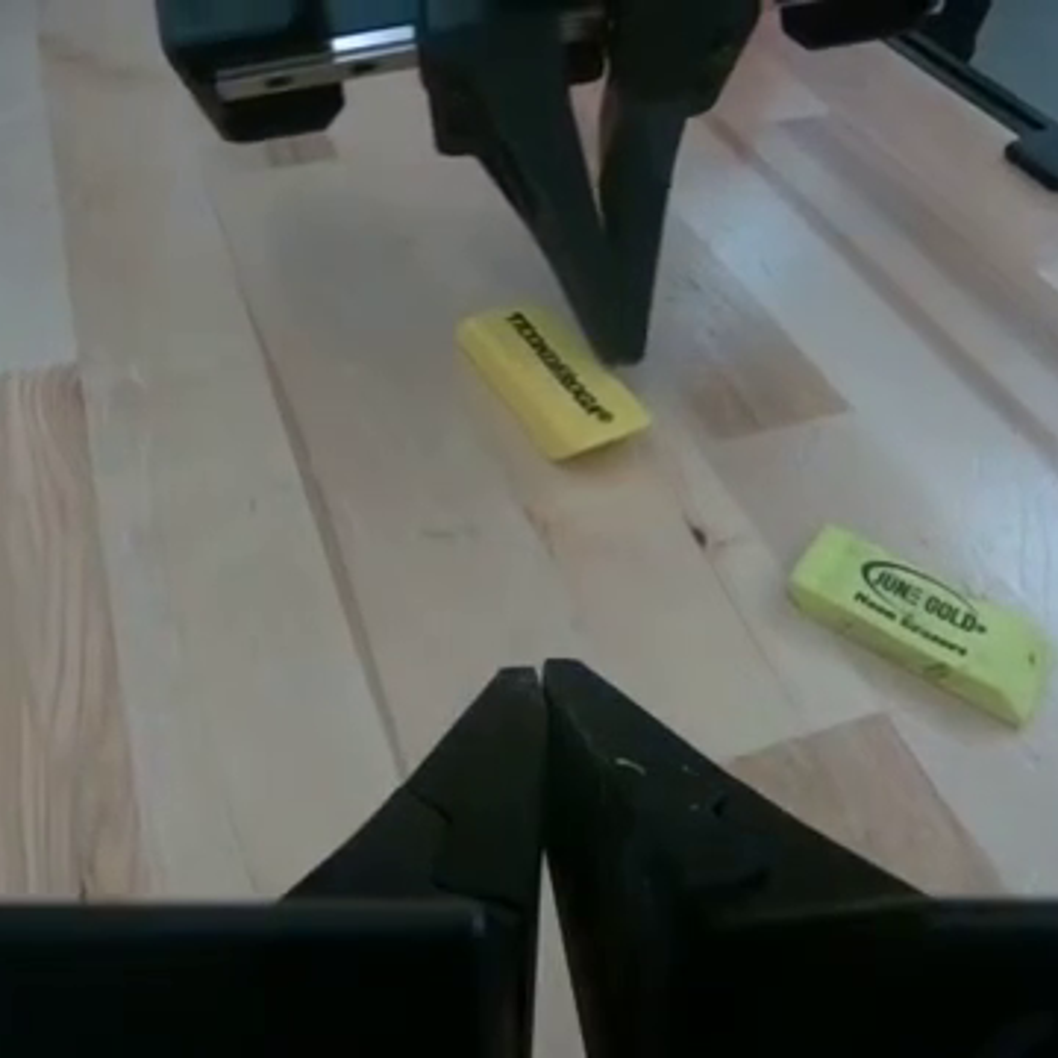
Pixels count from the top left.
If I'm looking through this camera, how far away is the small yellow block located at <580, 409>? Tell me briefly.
The small yellow block located at <580, 409> appears at a camera distance of 222mm.
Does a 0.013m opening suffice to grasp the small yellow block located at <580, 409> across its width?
No.
